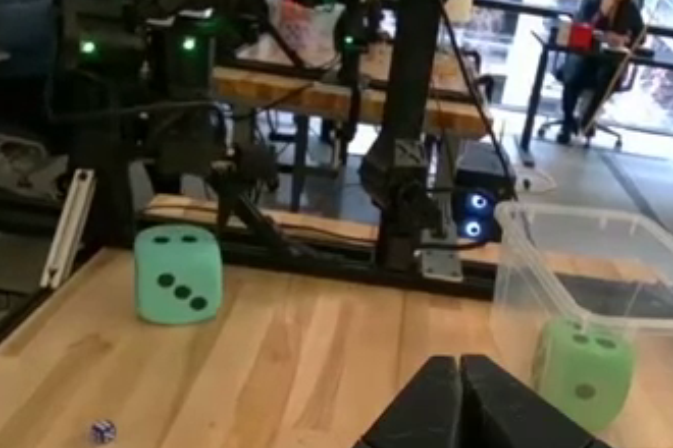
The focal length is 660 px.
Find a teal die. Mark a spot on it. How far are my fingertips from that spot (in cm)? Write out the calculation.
Where the fingertips would meet: at (473, 387), depth ≈ 10.9 cm
Teal die: at (178, 253), depth ≈ 66.6 cm
Forward = object depth - fingertip depth = 66.6 - 10.9 = 55.7 cm
Right of the fingertips ≈ -24.2 cm
Down from the fingertips ≈ -4.0 cm
Distance = √(forward² + right² + down²) = √(55.7² + (-24.2)² + (-4.0)²) = 60.9 cm
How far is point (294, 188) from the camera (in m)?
3.00
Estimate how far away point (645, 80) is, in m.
4.53
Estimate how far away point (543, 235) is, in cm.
71.1
